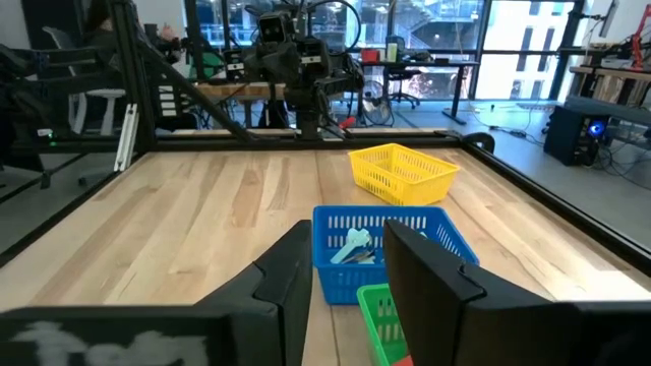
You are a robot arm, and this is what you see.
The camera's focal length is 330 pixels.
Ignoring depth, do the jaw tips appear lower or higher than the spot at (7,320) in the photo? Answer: higher
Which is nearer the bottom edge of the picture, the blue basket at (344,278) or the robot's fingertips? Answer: the blue basket at (344,278)
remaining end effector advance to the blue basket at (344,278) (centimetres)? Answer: 15.9
